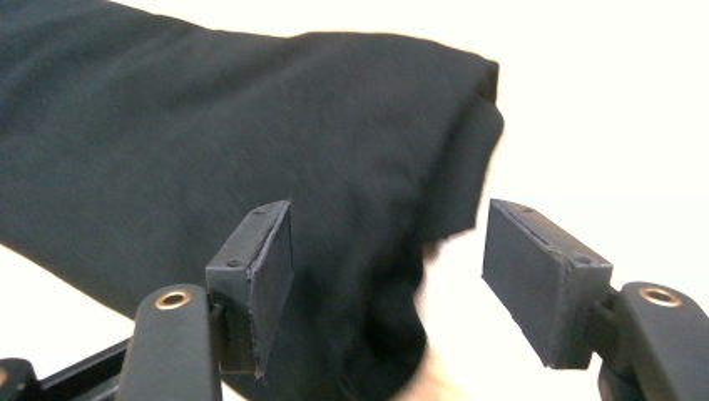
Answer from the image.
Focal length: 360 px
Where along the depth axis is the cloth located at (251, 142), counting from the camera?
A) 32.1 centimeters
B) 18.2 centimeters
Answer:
B)
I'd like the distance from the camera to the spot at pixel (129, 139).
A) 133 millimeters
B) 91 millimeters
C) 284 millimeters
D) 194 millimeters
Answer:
D)
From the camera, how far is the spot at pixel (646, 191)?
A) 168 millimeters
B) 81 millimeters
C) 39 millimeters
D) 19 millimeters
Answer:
A)
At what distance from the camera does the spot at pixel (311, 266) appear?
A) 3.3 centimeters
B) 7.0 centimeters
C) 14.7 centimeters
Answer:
C)
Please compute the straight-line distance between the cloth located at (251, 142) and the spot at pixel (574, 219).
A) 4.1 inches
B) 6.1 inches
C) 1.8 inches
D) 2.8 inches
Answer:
B)
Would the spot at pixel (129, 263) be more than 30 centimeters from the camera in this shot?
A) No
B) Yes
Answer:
A)
